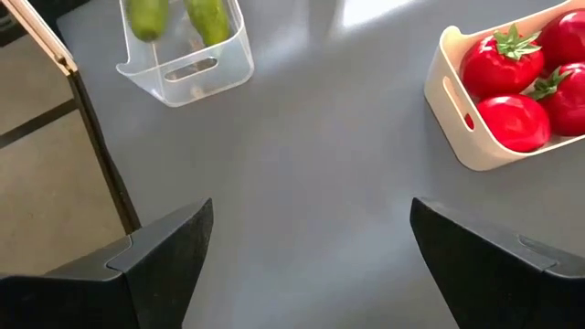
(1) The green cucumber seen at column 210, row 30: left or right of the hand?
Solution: To center on the green cucumber seen at column 210, row 30, the arm must translate left.
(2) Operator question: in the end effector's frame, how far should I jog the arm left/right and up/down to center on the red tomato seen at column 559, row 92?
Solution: The in-plane displacement from the gripper axis to the red tomato seen at column 559, row 92 amounts to 23.8 cm to the right and 2.3 cm up.
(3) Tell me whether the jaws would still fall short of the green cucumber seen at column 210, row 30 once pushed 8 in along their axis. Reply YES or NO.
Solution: YES
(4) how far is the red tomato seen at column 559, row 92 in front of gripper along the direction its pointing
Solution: The gripper's remaining advance to be level with the red tomato seen at column 559, row 92 is 18.4 cm.
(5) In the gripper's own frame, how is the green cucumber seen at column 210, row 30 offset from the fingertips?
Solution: In the end effector's frame, the offset from the fingertips to the green cucumber seen at column 210, row 30 is 11.2 cm to the left, 8.3 cm up and 30.4 cm forward.
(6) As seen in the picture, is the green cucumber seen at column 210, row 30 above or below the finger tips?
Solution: The green cucumber seen at column 210, row 30 appears above the finger tips in the picture.
